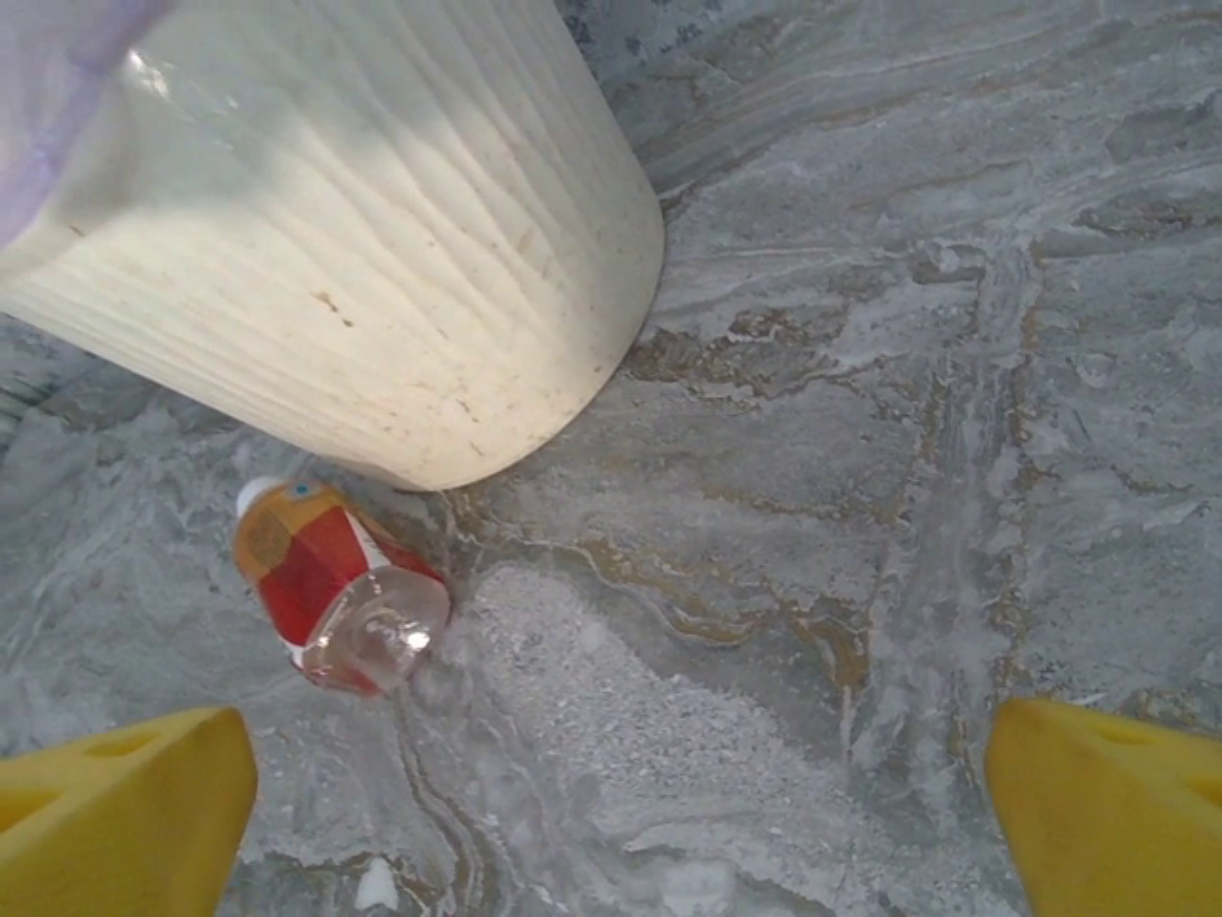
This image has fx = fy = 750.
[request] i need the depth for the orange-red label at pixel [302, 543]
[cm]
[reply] ~30.3 centimetres.
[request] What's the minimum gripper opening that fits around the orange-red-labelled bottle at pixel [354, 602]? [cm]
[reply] ~5.6 centimetres.
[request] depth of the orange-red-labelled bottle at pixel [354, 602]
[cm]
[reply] ~28.0 centimetres.
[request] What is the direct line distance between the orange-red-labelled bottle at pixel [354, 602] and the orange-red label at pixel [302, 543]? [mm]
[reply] ~41 millimetres.
